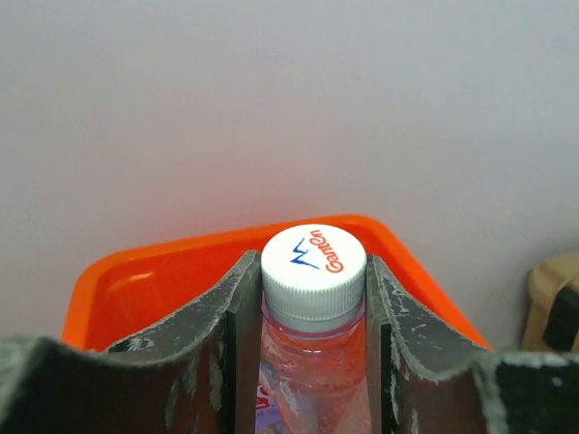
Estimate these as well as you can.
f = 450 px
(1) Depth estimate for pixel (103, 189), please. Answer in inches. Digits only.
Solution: 18.1
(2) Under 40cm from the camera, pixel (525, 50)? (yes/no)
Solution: No
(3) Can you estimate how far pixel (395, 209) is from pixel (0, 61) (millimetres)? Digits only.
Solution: 434
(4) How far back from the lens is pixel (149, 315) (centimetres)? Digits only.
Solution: 45.9
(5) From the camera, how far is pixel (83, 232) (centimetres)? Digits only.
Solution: 47.7
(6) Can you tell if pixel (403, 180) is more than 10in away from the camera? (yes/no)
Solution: Yes
